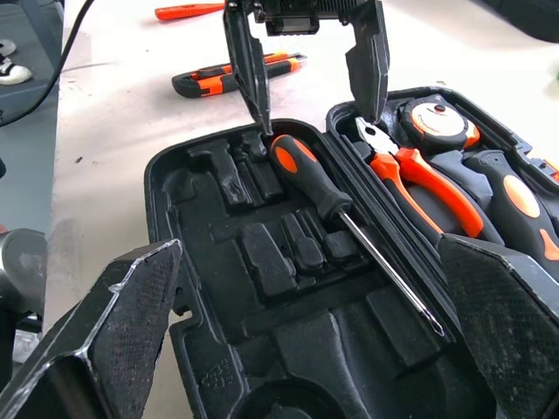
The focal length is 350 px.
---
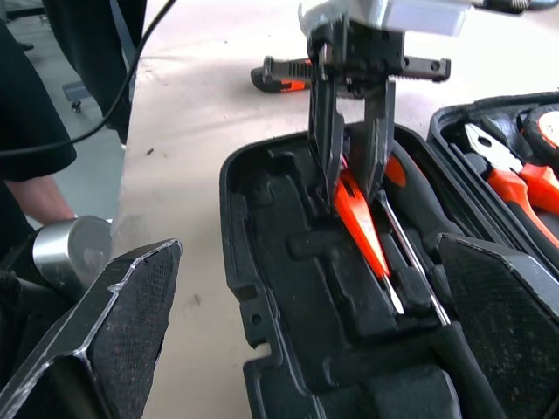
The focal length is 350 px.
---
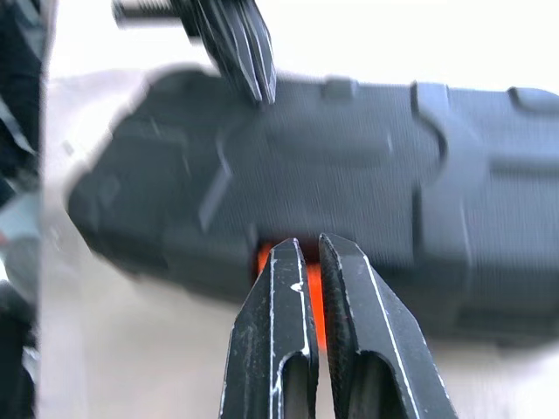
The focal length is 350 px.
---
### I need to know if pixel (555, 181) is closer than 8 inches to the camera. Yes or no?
Yes.

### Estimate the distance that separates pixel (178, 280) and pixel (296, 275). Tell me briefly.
~4.2 inches

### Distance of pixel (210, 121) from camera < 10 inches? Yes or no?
Yes.

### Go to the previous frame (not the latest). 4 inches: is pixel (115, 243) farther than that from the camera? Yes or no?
Yes.

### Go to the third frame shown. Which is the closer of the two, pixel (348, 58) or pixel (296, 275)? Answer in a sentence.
Pixel (296, 275) is closest.

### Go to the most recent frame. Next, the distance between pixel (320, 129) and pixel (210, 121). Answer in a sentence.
My estimate is 2.3 inches.

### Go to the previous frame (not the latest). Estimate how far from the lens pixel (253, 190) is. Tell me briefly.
Roughly 9.0 inches.

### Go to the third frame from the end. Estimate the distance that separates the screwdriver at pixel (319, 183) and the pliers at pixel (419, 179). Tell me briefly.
Just about 3.1 inches.

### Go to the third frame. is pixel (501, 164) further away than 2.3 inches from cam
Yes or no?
Yes.

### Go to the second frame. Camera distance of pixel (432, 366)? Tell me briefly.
5.9 inches.

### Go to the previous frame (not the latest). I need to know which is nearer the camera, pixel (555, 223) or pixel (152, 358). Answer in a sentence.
Pixel (152, 358) is closest.

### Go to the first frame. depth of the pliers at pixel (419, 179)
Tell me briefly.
About 10.0 inches from the camera.

